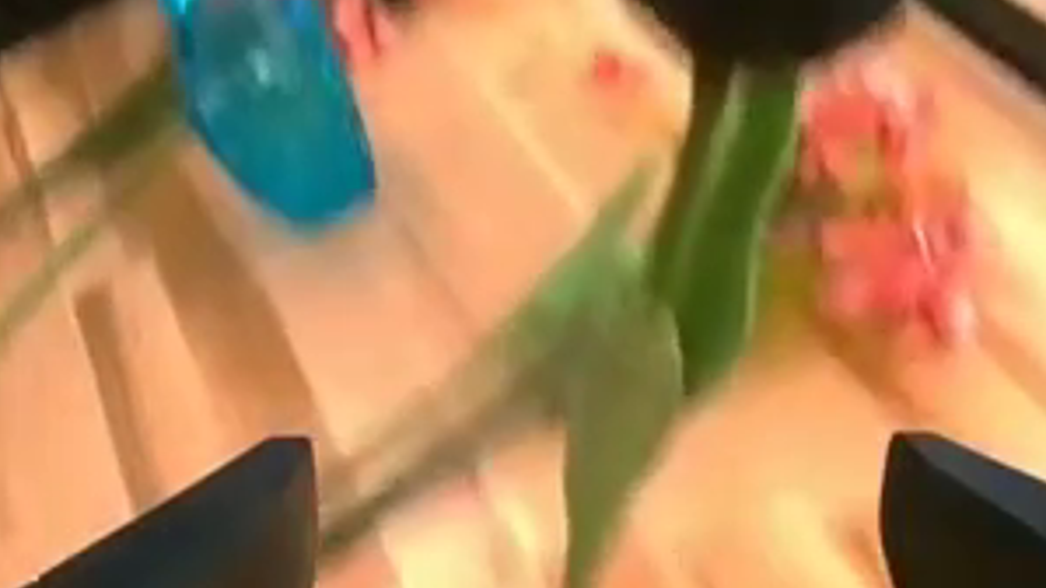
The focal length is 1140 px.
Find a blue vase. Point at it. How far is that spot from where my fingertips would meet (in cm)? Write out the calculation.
Where the fingertips would meet: at (620, 484), depth ≈ 10.9 cm
Blue vase: at (264, 82), depth ≈ 45.4 cm
Forward = object depth - fingertip depth = 45.4 - 10.9 = 34.5 cm
Right of the fingertips ≈ -10.8 cm
Down from the fingertips ≈ -10.1 cm
Straight-line distance = √(forward² + right² + down²) = √(34.5² + (-10.8)² + (-10.1)²) = 37.5 cm
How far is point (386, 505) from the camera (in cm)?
43.5
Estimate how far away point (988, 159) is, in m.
0.457
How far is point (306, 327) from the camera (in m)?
0.498
